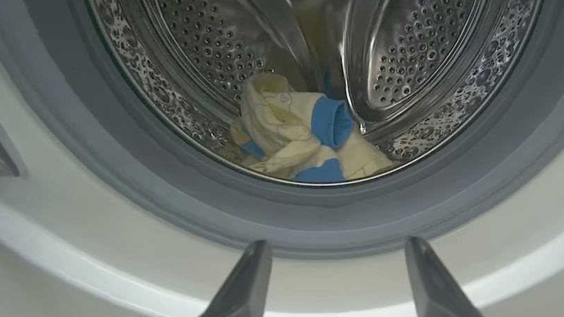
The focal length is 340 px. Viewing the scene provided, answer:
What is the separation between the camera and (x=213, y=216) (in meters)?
0.234

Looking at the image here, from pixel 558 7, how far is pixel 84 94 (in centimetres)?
27.5

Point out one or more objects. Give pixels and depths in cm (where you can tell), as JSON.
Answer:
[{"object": "steel drum", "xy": [418, 20]}, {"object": "clothes", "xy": [299, 135], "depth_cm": 35.6}]

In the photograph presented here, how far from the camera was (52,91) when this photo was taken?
0.204m

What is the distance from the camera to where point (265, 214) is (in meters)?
0.231

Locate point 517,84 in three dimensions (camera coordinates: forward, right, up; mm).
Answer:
(214, 156, 51)

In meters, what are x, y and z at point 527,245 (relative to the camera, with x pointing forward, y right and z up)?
(0.216, 0.175, -0.060)

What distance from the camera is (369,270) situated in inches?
9.63

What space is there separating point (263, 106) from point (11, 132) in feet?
0.718

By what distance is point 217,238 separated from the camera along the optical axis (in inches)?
9.59

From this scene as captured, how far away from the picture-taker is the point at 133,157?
0.732 ft

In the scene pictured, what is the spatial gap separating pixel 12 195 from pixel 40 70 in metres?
0.086

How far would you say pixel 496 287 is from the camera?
0.229 m

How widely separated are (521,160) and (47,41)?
0.877 feet

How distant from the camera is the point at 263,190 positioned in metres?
0.242
